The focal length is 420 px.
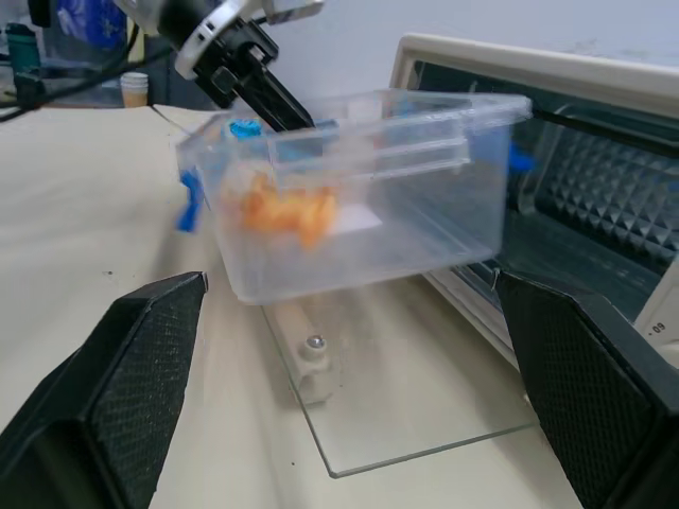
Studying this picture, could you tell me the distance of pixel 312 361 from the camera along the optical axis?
0.22m

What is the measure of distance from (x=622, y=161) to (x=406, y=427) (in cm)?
29.9

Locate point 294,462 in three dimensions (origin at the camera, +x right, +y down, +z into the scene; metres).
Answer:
(-0.017, 0.095, 0.188)

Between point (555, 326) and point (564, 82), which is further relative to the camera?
point (564, 82)

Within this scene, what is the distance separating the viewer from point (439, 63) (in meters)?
0.32

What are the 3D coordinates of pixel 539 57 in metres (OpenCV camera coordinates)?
(0.121, -0.115, 0.242)

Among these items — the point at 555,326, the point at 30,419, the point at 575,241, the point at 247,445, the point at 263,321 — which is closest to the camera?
the point at 30,419

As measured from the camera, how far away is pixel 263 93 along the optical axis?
277mm

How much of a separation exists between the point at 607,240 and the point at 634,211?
3.3 centimetres

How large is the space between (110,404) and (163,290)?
0.97 inches

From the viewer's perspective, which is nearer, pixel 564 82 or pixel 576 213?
pixel 564 82

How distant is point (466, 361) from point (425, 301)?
65mm

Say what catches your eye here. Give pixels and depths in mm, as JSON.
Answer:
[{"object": "toaster oven", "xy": [595, 159], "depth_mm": 369}]

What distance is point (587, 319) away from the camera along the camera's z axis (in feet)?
0.22

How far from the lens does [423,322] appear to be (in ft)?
0.95

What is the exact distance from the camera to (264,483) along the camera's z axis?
0.18 meters

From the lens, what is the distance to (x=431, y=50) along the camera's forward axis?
1.057ft

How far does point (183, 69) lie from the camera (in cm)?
26.7
